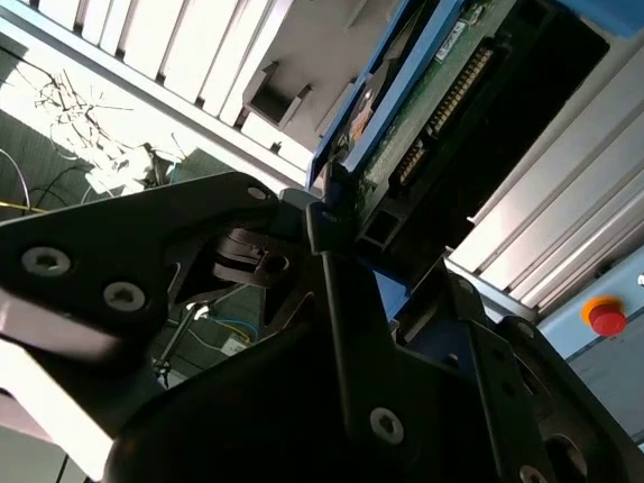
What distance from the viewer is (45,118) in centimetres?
136.9

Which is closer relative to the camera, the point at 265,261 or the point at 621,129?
the point at 265,261

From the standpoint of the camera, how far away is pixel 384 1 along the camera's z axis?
1.099 feet

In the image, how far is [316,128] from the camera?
0.39 m

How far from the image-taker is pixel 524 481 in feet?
0.23

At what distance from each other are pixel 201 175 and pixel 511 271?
1132mm

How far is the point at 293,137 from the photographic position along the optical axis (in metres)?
0.40

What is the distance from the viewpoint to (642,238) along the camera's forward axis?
41.1 centimetres

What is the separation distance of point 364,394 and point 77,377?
0.144 ft

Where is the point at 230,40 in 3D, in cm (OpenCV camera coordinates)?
(-7.8, -17.1, 37.8)

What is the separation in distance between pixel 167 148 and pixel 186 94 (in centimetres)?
103.5

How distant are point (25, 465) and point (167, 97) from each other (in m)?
0.94

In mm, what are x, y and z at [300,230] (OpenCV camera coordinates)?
(-6, -3, 121)

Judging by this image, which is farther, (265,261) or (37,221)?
(265,261)

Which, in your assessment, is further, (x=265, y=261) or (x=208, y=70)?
(x=208, y=70)

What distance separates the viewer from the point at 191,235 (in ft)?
0.30

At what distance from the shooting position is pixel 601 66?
34.7cm
